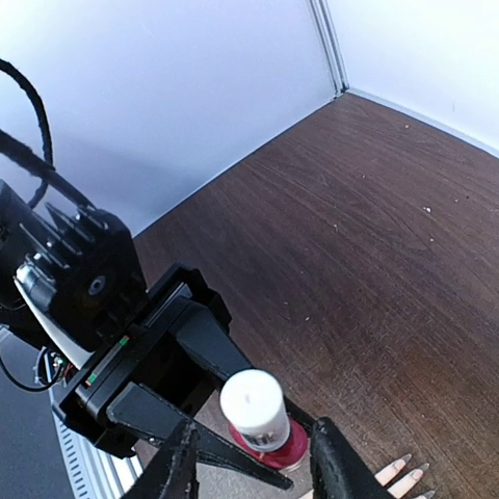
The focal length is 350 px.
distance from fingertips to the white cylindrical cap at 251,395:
16 millimeters
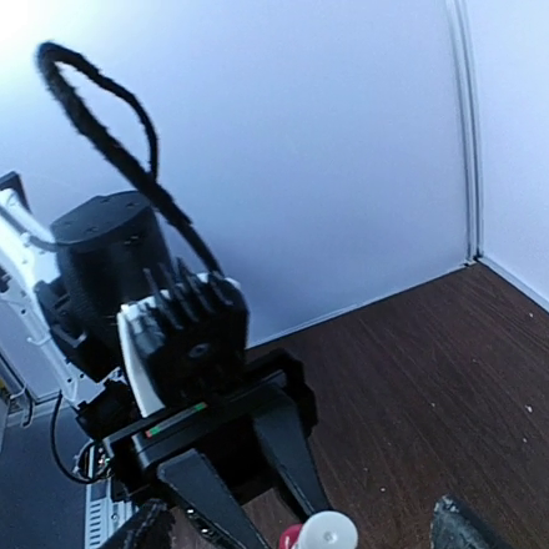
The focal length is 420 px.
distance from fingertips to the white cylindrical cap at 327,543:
13 millimeters
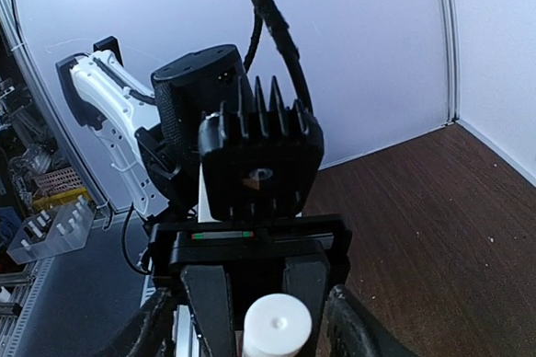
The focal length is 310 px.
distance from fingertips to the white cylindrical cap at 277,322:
34 millimeters
